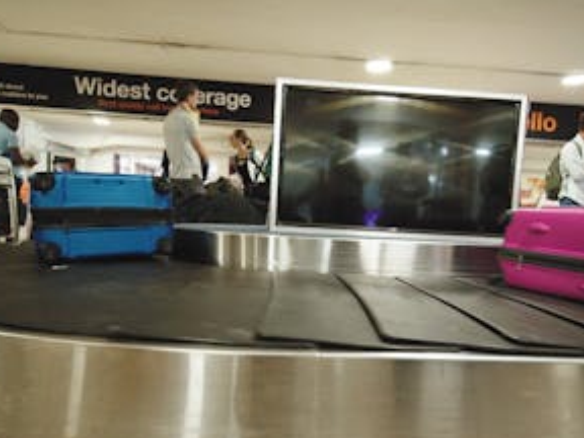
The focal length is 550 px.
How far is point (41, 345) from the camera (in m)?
1.197
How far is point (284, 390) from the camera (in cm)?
117.8
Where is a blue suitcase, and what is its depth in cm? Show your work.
Location: (100, 215)
Endpoints: (33, 215), (171, 215)
Apparent size = 171 - 33 = 138 px
Real size: about 51.1 cm
Distance = focal length * real size / apparent size = 550 * 51.1 / 138 = 203.7 cm
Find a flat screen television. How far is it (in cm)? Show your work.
Location: (394, 159)
Endpoints: (274, 155), (520, 161)
Apparent size = sqrt((520 - 274)^2 + (161 - 155)^2) = 246 px
Real size: about 109.1 cm
Distance = focal length * real size / apparent size = 550 * 109.1 / 246 = 243.9 cm
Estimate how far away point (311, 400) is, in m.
1.186
